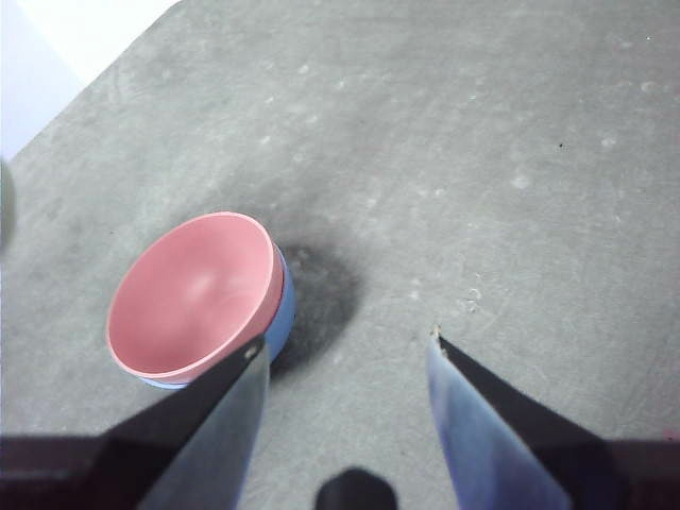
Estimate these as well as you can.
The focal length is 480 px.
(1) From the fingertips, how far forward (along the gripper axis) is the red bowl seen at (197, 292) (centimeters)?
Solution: 29.1 cm.
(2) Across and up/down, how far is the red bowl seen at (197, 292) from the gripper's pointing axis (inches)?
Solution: 5.6 in to the left / 4.9 in down.
